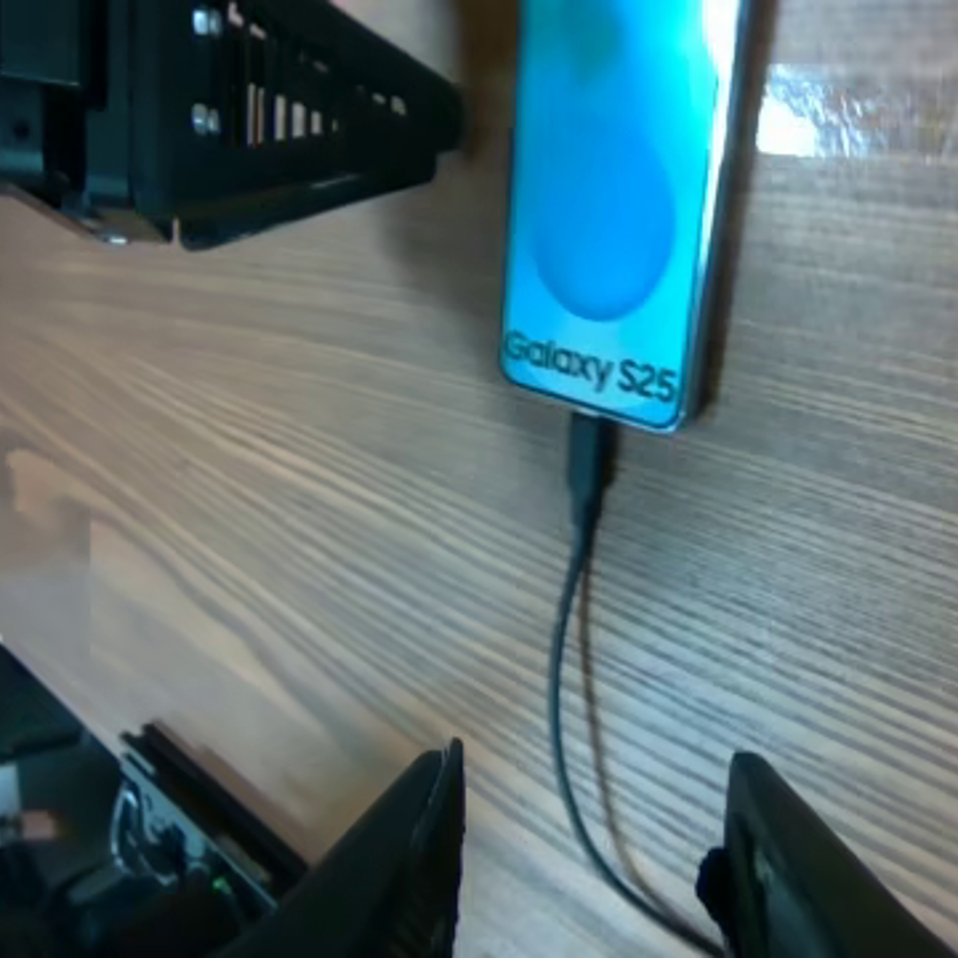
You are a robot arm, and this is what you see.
Work out how much the end effector should move sideways and vertically to point at the phone at (629, 62). Answer in centimetres.
Answer:
0.8 to the right, then 7.6 up
Distance of the phone at (629, 62) from the lens? Answer in centimetres. Leave out the unit.
Answer:
21.6
